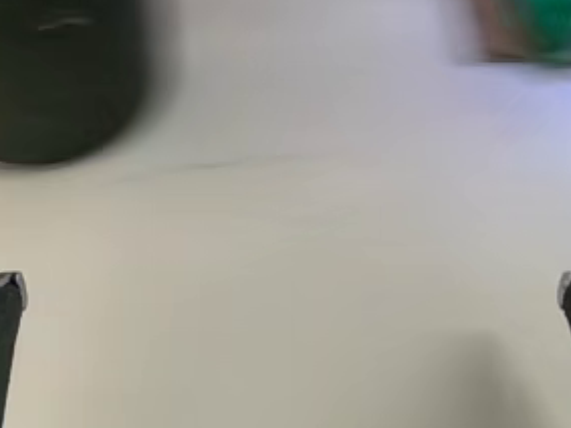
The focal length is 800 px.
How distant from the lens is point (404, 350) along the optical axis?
0.363 feet

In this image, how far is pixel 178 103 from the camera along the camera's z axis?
0.465 ft

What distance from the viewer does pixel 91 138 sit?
0.132m

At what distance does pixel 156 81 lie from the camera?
0.473 feet

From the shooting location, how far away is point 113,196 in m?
0.128

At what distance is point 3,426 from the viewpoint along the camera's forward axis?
9.2 cm
